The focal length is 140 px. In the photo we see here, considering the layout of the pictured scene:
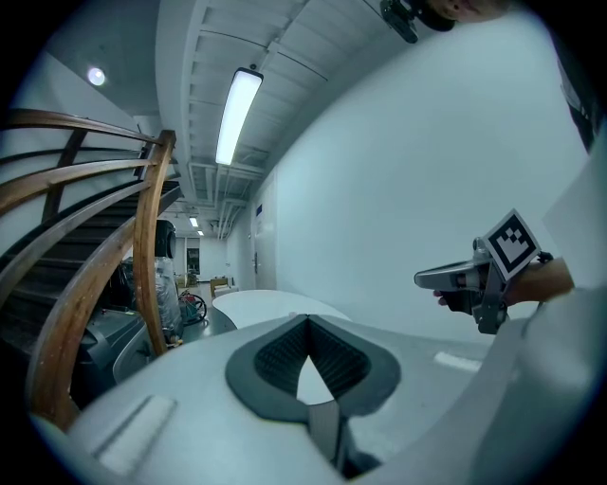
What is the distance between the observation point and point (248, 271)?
2536 mm

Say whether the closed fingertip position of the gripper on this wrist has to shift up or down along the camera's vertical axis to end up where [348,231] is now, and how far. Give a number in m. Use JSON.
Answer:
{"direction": "up", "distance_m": 0.116}

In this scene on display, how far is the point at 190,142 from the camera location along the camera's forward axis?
4.211ft

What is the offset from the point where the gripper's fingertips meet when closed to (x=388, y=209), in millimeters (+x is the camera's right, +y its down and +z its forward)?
(338, -196, 439)

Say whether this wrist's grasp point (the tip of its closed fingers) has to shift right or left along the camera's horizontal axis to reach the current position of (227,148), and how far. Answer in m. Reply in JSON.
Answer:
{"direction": "left", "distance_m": 0.819}

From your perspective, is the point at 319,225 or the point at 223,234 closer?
the point at 319,225

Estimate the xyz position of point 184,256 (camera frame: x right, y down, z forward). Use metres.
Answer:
(-3.734, 0.388, 3.641)

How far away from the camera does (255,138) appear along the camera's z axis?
1.487 metres

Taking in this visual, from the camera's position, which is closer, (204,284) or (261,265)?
(261,265)

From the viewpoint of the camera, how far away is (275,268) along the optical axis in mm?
1460

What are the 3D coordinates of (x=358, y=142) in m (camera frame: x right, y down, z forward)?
(0.280, -0.538, 0.645)

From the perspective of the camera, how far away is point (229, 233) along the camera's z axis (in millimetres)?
4034

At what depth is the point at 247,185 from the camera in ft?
7.421

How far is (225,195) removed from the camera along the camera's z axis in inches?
93.11

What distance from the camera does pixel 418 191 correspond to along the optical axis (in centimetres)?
44.2

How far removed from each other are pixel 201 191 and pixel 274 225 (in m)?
2.289

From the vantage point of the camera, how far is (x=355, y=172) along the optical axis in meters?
0.683

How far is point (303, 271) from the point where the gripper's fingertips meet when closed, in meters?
0.957

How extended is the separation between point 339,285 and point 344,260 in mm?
151

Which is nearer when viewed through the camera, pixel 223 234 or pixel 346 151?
pixel 346 151

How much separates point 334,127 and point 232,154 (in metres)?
1.148

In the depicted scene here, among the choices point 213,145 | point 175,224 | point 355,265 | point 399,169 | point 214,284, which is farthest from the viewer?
point 214,284

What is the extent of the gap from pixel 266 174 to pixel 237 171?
1.503 feet

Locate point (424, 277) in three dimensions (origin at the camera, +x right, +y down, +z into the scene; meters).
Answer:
(0.199, 0.057, 0.199)

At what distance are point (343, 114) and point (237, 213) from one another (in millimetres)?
3212

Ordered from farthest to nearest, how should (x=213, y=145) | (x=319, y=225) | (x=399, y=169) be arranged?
(x=213, y=145)
(x=319, y=225)
(x=399, y=169)

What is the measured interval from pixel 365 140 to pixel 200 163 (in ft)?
6.598
